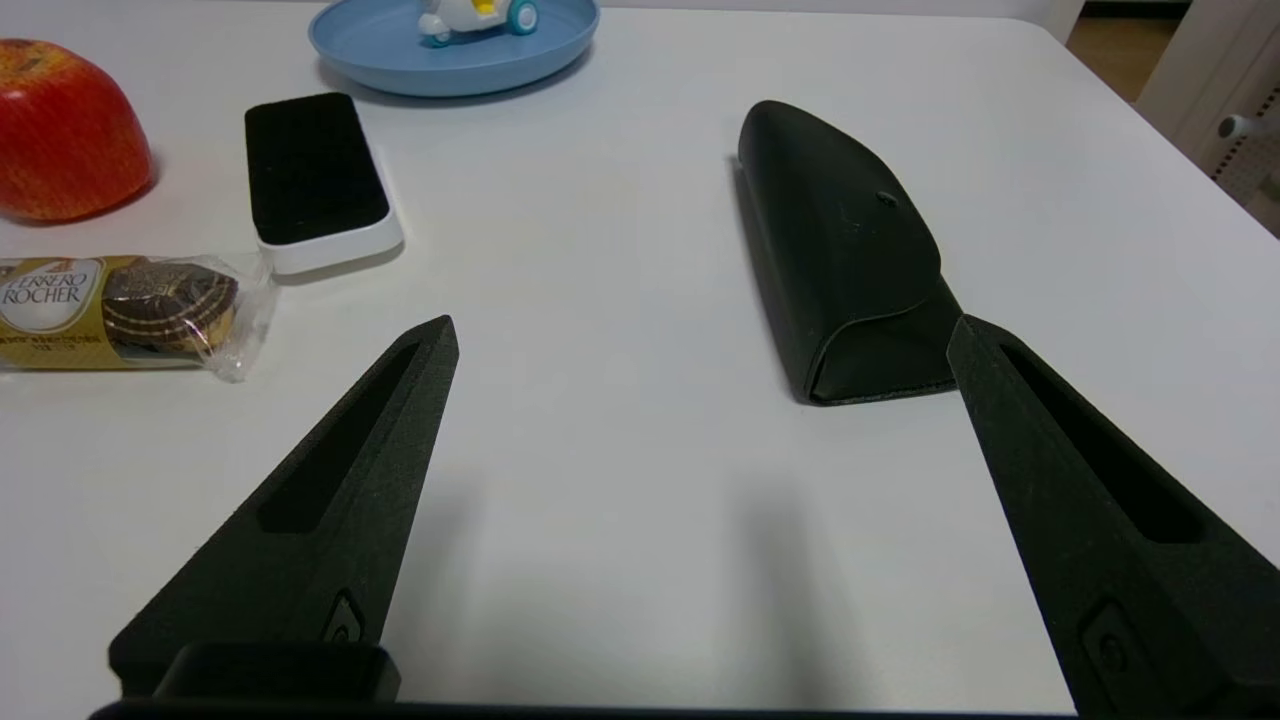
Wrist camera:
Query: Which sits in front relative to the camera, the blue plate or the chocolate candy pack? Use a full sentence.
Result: Comparing the blue plate and the chocolate candy pack, the smaller distance from the camera belongs to the chocolate candy pack.
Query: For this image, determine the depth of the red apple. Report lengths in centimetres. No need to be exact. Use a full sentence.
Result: The red apple lies at roughly 30 cm from the camera.
